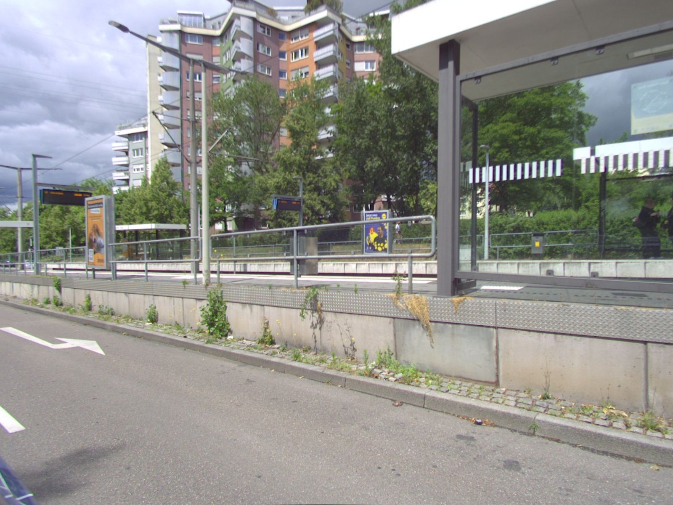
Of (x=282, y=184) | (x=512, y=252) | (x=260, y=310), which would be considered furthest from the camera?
(x=282, y=184)

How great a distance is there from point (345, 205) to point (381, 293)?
102 feet

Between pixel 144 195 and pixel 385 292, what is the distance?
45.8 m

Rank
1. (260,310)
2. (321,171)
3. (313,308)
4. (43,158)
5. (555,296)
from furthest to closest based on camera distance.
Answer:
(321,171) > (43,158) > (260,310) > (313,308) > (555,296)

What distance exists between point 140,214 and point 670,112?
160 feet

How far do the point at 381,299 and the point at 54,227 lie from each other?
81.3m

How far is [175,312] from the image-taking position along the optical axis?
26.8ft

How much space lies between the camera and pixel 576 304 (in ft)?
12.5

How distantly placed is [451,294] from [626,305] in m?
1.53

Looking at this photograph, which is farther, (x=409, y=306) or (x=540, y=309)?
(x=409, y=306)

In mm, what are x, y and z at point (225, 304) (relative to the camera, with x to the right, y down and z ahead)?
(-1909, 872, 7154)

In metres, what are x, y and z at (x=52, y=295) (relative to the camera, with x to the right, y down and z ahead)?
(-9.07, 1.32, 13.13)

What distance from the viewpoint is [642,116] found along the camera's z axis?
359 cm

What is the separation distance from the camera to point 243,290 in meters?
6.78

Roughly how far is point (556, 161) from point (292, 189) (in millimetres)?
28116

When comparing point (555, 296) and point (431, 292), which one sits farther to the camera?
point (431, 292)

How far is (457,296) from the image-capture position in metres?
4.54

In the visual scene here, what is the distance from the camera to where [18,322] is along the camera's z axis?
10.3 meters

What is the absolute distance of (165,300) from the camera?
27.5 feet

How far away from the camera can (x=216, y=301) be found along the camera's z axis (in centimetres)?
722

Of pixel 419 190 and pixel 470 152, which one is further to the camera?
pixel 419 190

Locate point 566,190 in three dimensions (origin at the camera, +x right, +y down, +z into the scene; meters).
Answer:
(2.12, -0.55, 3.93)

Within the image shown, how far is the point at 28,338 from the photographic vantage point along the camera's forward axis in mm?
8091
